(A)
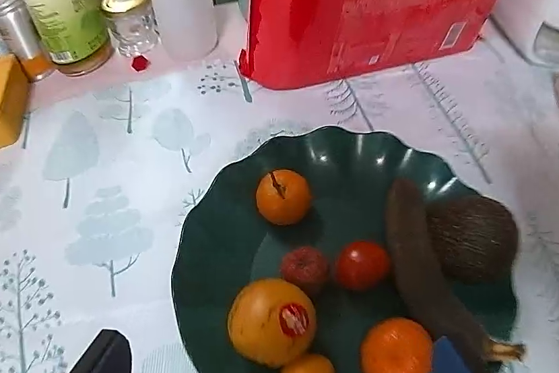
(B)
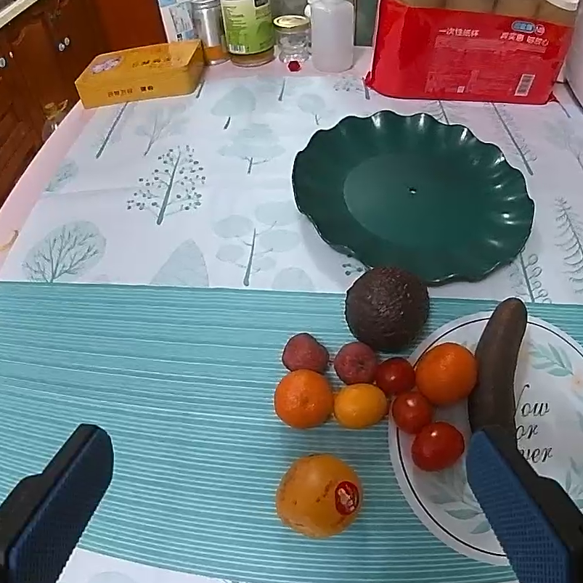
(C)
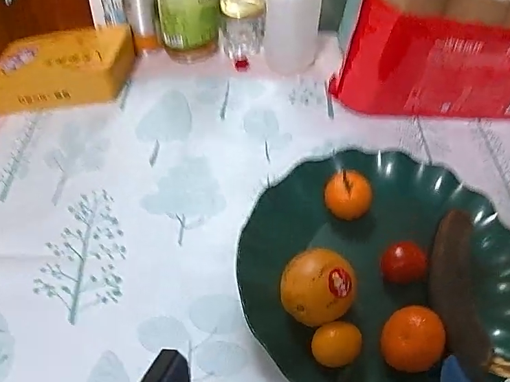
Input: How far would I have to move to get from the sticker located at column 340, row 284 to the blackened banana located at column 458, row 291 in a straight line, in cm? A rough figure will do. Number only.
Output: 9
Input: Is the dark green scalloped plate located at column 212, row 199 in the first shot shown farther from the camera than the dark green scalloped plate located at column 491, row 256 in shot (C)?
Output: No
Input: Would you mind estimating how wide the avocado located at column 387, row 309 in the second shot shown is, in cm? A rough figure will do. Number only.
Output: 6
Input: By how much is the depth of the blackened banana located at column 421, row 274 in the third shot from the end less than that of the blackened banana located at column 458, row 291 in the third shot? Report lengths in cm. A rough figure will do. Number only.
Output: 4
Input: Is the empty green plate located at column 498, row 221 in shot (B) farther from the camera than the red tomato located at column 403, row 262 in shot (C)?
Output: Yes
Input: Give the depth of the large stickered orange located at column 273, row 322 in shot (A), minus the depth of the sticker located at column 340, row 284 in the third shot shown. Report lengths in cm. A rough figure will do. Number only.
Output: -5
